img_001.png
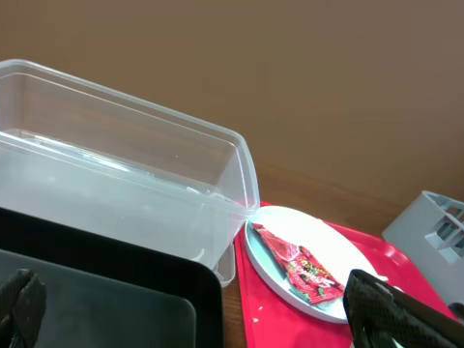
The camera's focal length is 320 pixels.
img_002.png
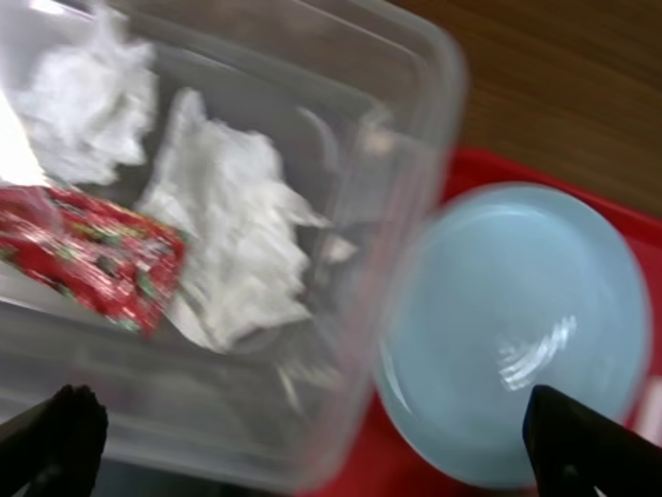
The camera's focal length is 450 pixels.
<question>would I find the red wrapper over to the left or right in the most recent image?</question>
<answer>left</answer>
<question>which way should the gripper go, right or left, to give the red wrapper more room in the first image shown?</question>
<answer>left</answer>
